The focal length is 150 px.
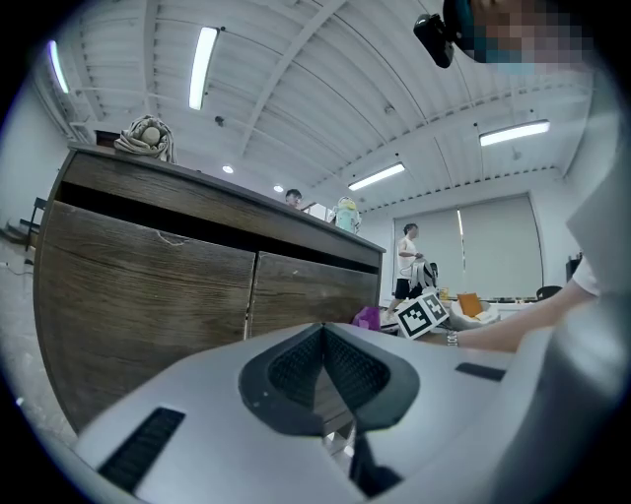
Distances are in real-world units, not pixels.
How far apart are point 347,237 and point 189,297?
0.34 meters

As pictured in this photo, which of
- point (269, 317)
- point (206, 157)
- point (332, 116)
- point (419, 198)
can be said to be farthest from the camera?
point (419, 198)

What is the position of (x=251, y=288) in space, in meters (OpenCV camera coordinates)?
(-0.108, 0.063, 0.224)

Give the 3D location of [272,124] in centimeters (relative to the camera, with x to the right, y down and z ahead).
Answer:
(-75.2, -204.0, 192.2)

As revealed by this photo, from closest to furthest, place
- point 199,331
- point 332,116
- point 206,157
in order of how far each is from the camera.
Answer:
point 199,331, point 332,116, point 206,157

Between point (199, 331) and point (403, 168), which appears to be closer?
point (199, 331)

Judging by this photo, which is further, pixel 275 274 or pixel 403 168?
pixel 403 168

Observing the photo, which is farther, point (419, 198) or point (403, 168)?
point (419, 198)

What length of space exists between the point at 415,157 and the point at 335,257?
118.05 inches

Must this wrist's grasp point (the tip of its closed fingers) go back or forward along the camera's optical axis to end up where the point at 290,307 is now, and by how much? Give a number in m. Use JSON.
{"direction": "forward", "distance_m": 0.154}

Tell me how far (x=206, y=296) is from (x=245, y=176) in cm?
368.9

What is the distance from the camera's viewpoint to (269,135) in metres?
2.15

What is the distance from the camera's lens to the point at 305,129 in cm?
201.3

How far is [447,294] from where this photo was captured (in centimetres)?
225.9

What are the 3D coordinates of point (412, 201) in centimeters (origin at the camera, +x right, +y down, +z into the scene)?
(245.7, -129.4, 344.3)

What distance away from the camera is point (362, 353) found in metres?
0.07

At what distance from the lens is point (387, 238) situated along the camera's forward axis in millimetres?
3931

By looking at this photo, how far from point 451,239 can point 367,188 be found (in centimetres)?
232.8

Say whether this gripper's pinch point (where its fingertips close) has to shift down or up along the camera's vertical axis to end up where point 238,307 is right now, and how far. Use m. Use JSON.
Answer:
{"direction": "down", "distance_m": 0.036}

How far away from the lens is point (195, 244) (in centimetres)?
17.5

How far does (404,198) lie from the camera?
3482 mm

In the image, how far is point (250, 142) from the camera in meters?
2.28

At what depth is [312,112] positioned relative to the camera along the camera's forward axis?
1700mm

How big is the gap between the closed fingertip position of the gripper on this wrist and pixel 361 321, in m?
0.30

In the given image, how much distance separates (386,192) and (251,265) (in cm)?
393.3

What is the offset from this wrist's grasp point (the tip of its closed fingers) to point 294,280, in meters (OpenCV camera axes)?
(-0.055, 0.003, 0.164)

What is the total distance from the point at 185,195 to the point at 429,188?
13.469 feet
